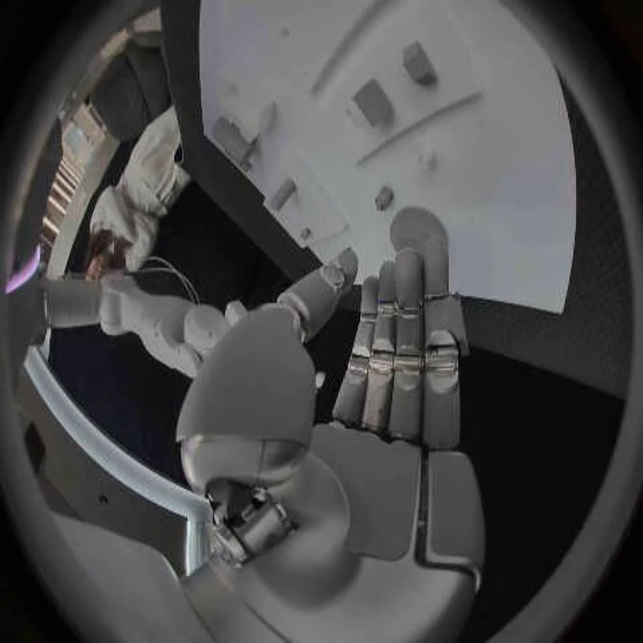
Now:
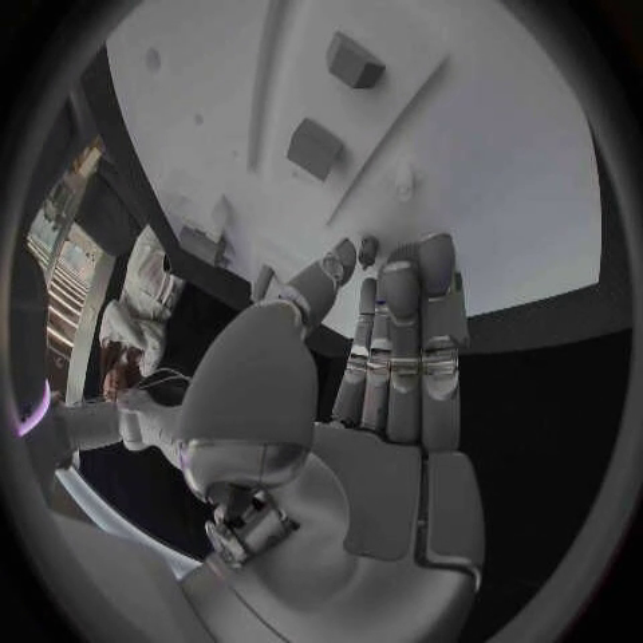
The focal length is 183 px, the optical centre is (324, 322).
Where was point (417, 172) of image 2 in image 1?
[439, 154]
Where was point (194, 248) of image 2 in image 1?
[227, 141]
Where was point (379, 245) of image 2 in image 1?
[394, 198]
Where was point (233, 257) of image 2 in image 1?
[257, 165]
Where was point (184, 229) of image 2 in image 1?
[220, 119]
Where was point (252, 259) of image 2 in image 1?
[278, 170]
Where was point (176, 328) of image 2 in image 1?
[168, 227]
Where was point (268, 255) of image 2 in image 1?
[296, 171]
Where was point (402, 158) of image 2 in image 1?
[431, 140]
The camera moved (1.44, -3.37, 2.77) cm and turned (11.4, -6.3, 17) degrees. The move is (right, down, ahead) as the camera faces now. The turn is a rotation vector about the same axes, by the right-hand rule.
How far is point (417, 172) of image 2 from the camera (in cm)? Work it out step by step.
Match in image 1: (439, 154)
Lens distortion: too large to triangulate
Depth by eye ≈ 8.0 cm
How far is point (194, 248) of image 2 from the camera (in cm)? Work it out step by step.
Match in image 1: (227, 141)
Lens distortion: too large to triangulate
Depth by eye ≈ 19.1 cm
